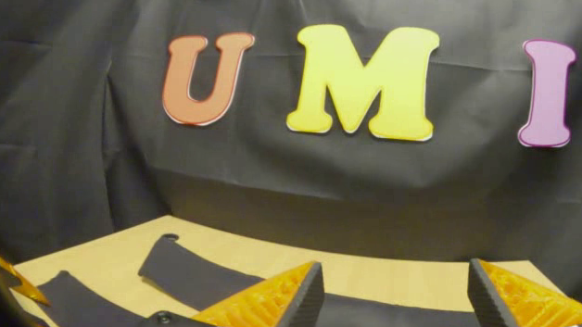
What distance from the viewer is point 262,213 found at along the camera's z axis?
2.619 feet

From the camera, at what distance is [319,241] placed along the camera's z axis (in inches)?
29.99

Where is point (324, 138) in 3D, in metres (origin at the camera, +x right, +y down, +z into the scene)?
(0.080, -0.067, 0.703)

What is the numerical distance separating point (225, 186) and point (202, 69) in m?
0.364

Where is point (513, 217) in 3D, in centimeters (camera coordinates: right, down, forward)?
(53.5, 16.7, 57.6)

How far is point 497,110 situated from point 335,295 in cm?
58.4

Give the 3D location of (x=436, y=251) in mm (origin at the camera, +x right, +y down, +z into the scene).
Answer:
(351, 263, 659)

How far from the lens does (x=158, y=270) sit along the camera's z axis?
63.6cm

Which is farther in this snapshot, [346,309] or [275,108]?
[275,108]

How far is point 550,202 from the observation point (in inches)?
21.08

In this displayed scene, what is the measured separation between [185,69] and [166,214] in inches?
19.45

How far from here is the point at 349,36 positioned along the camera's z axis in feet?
2.144

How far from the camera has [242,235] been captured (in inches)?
33.30

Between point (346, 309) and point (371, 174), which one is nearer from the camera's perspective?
point (346, 309)

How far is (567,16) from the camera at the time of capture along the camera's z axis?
425mm

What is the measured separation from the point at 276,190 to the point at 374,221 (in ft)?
0.864

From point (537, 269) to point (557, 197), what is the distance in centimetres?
22.7

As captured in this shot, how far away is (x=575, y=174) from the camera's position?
49.7 cm

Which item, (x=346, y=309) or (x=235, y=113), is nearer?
(x=346, y=309)

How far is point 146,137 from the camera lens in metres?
0.851

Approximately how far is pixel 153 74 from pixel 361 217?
2.531 feet
